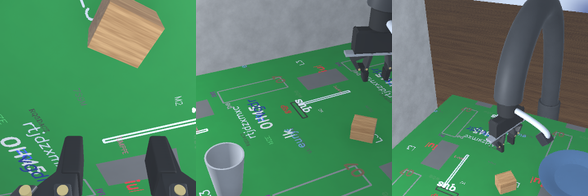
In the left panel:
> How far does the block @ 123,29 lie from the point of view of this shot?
7.4 inches
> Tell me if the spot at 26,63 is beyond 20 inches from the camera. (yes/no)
no
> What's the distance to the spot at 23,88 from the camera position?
10.8 inches
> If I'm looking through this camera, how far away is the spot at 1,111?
11.7 inches
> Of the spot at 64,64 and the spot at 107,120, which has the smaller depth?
the spot at 64,64
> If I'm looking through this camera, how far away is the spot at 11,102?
11.3 inches
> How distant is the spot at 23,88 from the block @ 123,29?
5.7 inches
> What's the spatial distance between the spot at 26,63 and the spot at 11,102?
2.5 inches
